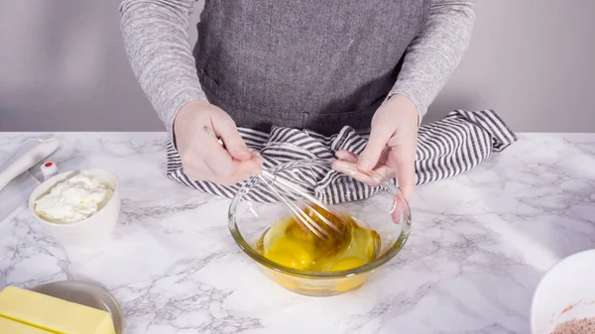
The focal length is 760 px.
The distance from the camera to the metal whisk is 35.3 inches.
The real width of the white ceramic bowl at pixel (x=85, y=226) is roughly 3.9 inches.
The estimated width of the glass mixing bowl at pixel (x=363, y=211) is 8.1 inches.
